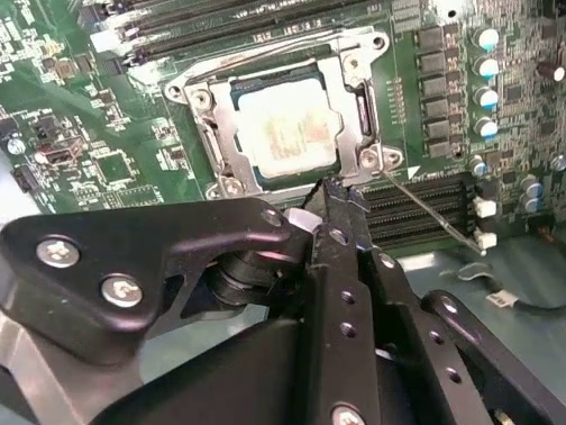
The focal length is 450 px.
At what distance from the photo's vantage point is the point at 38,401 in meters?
0.067

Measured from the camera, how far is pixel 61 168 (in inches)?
9.19

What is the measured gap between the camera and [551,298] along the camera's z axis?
8.00 inches

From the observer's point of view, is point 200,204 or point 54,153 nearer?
point 200,204

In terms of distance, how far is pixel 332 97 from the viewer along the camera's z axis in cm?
20.0

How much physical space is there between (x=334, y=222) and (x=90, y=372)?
0.080 meters

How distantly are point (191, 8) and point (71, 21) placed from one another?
0.053 m

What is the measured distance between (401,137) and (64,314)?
183 millimetres

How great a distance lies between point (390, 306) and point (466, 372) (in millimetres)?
23

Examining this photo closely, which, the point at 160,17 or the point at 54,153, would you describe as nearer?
the point at 160,17

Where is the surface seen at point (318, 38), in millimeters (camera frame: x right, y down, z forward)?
(15, -75, 194)

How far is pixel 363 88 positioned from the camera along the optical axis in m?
0.203

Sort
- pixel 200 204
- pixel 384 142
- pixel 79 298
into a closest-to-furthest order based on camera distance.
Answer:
pixel 79 298 → pixel 200 204 → pixel 384 142

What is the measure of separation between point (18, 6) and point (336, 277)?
0.611 ft

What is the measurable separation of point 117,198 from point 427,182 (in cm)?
16.3

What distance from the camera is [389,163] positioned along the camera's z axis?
0.730 ft

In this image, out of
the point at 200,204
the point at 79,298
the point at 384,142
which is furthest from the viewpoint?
the point at 384,142

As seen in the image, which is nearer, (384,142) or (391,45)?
(391,45)

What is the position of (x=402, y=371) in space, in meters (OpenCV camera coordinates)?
(0.024, 0.031, 0.086)

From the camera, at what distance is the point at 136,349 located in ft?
0.231

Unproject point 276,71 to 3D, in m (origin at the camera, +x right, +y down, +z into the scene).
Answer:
(-0.002, -0.061, 0.196)

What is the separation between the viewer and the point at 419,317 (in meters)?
0.095

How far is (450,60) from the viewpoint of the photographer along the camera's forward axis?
0.196m
